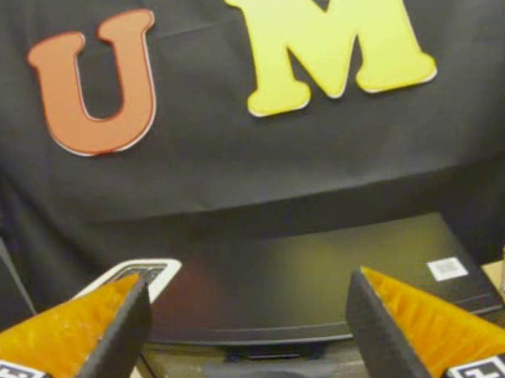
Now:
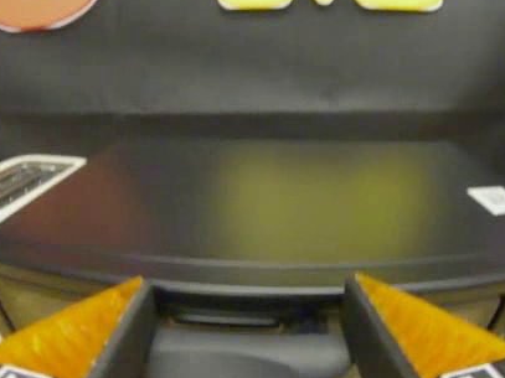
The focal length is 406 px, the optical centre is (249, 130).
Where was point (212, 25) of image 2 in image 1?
[248, 131]
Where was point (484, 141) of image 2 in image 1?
[490, 187]
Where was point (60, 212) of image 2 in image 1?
[168, 304]
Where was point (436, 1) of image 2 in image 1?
[430, 73]
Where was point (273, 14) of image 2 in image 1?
[296, 113]
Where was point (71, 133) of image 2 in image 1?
[154, 232]
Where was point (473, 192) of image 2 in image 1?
[430, 264]
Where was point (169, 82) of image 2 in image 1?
[226, 182]
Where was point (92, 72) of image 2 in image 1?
[162, 181]
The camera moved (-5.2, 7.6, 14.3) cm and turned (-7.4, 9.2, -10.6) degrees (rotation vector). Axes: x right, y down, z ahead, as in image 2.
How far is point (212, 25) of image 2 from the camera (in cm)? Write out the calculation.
Same point in image 1: (248, 131)
Lens distortion: too large to triangulate
Depth: about 58.2 cm
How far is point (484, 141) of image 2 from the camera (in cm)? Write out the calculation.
Same point in image 1: (490, 187)
Lens distortion: too large to triangulate
Depth: about 58.2 cm
